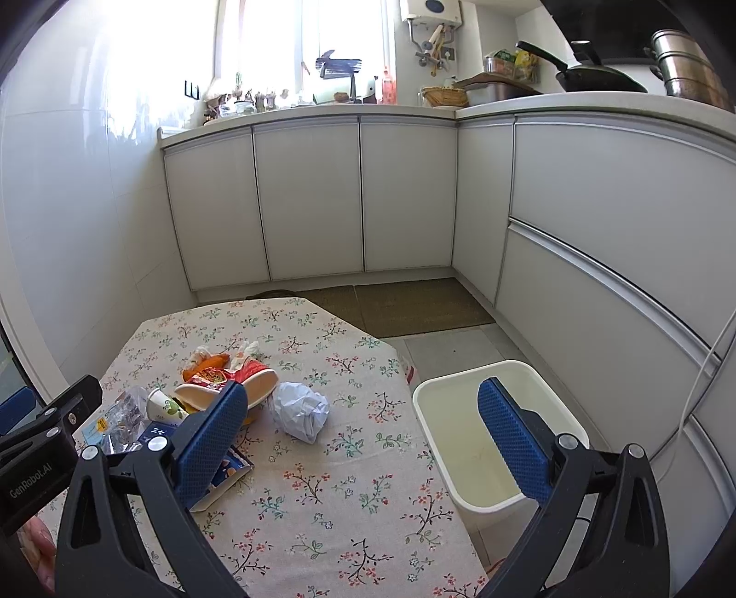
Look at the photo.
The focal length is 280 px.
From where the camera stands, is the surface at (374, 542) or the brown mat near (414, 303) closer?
the surface at (374, 542)
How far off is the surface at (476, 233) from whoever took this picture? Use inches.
39.0in
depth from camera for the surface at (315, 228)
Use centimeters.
109.4cm
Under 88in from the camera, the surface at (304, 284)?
yes
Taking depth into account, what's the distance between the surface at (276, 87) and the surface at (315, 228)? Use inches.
40.5in
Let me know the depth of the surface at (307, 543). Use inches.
8.3in
